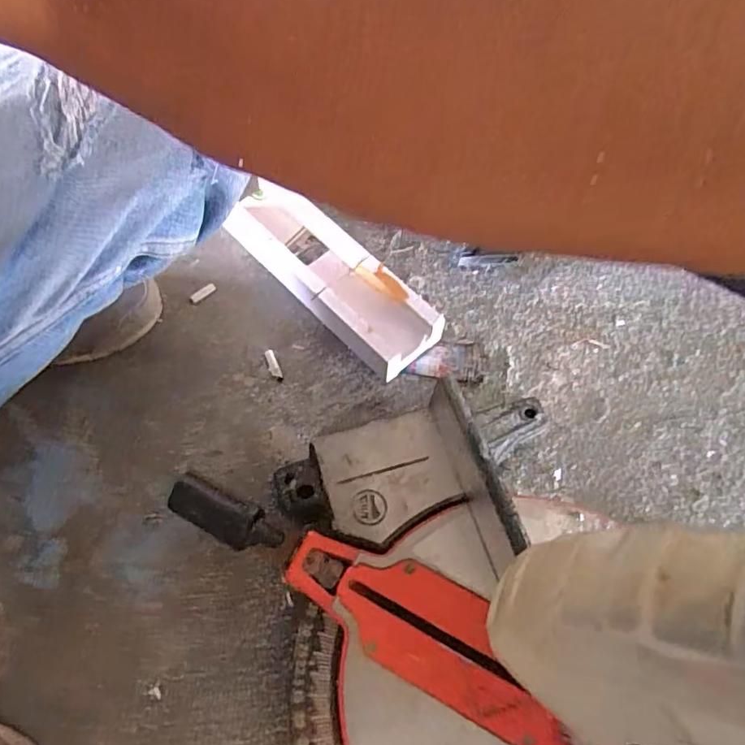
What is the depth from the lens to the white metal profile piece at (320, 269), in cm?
60.6
